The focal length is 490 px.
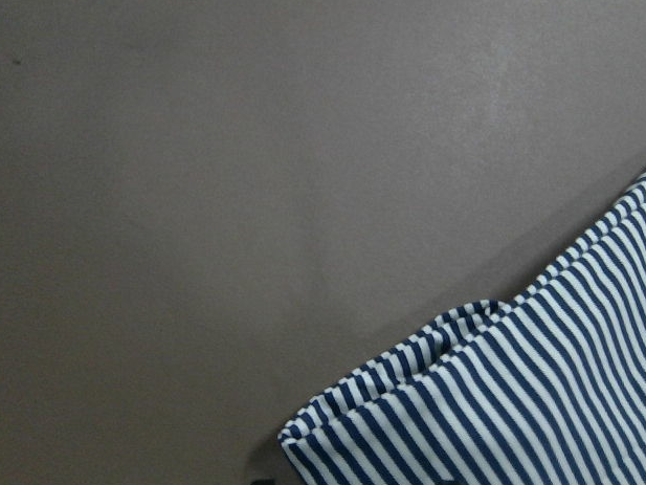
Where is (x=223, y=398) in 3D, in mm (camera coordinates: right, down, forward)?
(-35, 56, 173)

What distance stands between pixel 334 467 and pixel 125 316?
90mm

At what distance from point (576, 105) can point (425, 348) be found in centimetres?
13.0

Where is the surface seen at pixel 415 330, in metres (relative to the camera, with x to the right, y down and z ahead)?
(0.036, 0.034, 0.190)

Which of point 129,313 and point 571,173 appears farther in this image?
point 571,173

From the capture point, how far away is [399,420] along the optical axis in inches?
6.76

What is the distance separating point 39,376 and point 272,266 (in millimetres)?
87

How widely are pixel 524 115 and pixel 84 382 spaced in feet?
0.67

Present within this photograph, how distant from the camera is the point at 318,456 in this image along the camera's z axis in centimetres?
17.0

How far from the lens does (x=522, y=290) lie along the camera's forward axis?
202mm

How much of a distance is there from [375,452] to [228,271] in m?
0.08

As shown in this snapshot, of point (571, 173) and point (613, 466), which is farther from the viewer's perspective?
point (571, 173)

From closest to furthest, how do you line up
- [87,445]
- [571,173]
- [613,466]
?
[87,445], [613,466], [571,173]

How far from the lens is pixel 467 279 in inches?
7.78

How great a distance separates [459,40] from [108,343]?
0.608 ft

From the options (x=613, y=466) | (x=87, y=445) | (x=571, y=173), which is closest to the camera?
(x=87, y=445)

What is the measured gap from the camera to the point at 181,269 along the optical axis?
0.18m

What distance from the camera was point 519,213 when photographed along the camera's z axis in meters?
0.21

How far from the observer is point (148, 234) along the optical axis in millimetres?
175

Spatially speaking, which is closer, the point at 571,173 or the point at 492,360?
the point at 492,360

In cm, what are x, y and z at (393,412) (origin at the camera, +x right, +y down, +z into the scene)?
(2.5, 6.0, 17.2)

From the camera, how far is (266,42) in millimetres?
193

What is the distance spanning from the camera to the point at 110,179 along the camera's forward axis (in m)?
0.17
